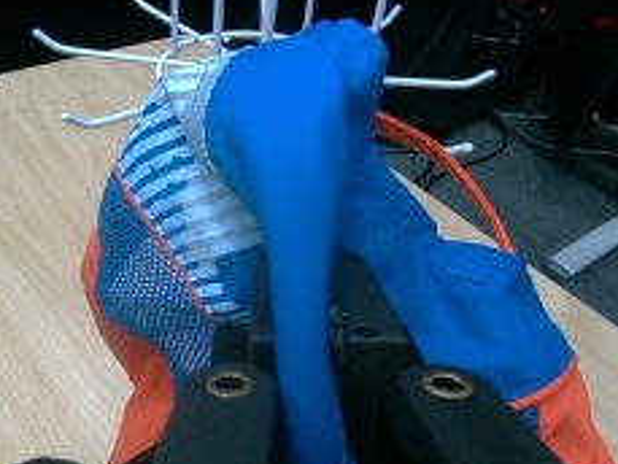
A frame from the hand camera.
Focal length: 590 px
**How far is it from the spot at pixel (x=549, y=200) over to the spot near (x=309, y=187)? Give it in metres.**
1.77

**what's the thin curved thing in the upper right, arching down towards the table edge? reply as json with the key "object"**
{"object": "orange strap"}

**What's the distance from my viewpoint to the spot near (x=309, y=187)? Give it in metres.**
0.09

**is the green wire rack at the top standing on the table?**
the rack is white, not green

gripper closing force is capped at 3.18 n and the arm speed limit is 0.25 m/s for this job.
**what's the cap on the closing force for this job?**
the closing force is capped at 3.18 n.

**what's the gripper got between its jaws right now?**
it's pinching a fold of blue fabric.

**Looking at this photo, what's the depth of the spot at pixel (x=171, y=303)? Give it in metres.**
0.13

